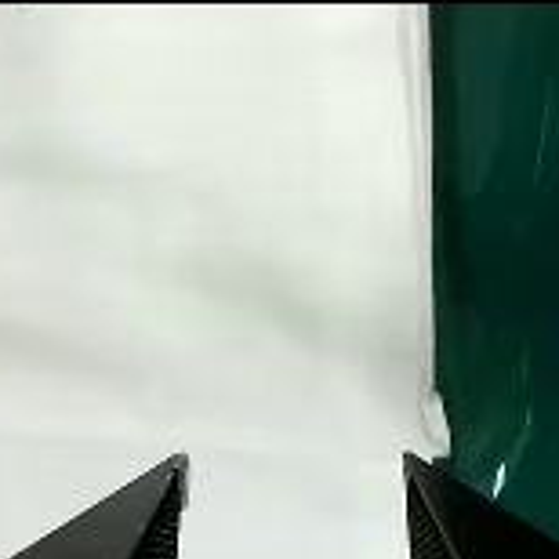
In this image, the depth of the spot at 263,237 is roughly 211 mm.
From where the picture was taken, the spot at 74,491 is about 252 mm away.
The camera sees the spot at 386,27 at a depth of 190 mm.
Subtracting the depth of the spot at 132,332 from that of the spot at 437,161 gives -34 mm.
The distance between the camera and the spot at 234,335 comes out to 221 mm.
